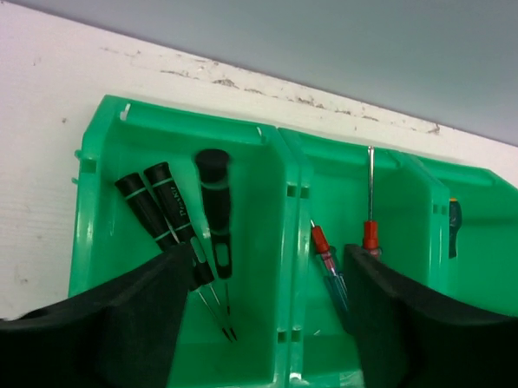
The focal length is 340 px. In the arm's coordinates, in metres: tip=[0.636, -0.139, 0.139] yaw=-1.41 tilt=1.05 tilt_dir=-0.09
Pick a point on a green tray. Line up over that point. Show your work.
Green tray: at (214, 371)
Going straight down, the gripper lands at: (213, 250)
Offset right in the image ≈ -0.007 m
Offset up in the image ≈ -0.073 m
Image right, in the arm's axes = (cos(yaw), sin(yaw)) = (cos(-1.41), sin(-1.41)) = (0.160, -0.987)
Image up, in the arm's axes = (-sin(yaw), cos(yaw)) = (0.987, 0.160)
Move = offset right × image right + offset up × image up = -0.007 × (0.160, -0.987) + (-0.073) × (0.987, 0.160) = (-0.073, -0.005) m
New position = tip + move = (0.636, -0.139) + (-0.073, -0.005) = (0.563, -0.144) m
Length of the move = √((-0.073)² + (-0.005)²) = 0.073 m
Lined up before moving (within 0.02 m)? 0.073 ≥ 0.02, so no
